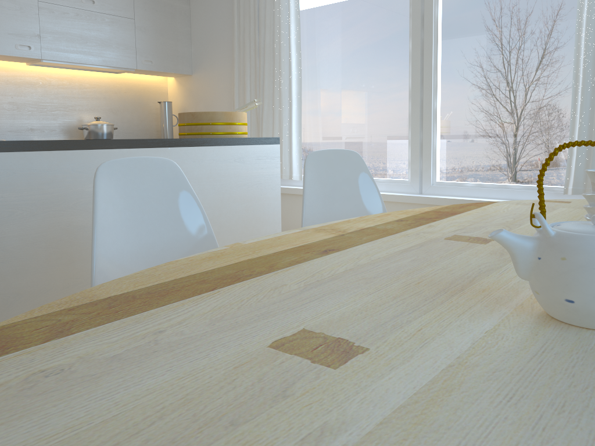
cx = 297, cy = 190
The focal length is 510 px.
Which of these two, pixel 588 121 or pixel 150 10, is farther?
pixel 150 10

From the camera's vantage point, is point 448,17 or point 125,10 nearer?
point 448,17

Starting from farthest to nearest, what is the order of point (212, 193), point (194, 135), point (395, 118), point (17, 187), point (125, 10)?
point (125, 10)
point (395, 118)
point (194, 135)
point (212, 193)
point (17, 187)

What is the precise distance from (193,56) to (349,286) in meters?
4.44

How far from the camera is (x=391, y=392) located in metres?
0.44

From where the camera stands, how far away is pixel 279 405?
422 mm

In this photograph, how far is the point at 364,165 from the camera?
2.02 m

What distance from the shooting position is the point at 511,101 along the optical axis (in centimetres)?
314

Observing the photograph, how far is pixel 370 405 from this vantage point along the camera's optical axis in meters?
0.42

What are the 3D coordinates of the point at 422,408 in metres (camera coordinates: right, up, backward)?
(0.10, -0.18, -0.42)

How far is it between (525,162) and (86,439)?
10.4 feet

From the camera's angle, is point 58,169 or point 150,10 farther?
point 150,10

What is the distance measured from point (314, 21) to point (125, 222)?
3.09 meters

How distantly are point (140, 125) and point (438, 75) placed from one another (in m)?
2.86

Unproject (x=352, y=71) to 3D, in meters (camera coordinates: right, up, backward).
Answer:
(0.41, 0.89, -3.84)

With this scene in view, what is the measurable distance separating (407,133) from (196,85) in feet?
7.21

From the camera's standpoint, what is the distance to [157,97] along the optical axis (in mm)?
5037

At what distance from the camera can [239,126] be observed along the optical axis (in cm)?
275

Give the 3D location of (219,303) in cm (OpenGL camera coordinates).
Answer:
(-10, -15, -69)

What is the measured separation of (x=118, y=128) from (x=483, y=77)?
3192 mm

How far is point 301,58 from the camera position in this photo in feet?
13.6

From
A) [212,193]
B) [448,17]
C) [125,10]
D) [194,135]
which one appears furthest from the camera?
[125,10]

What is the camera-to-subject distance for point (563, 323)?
0.60 metres
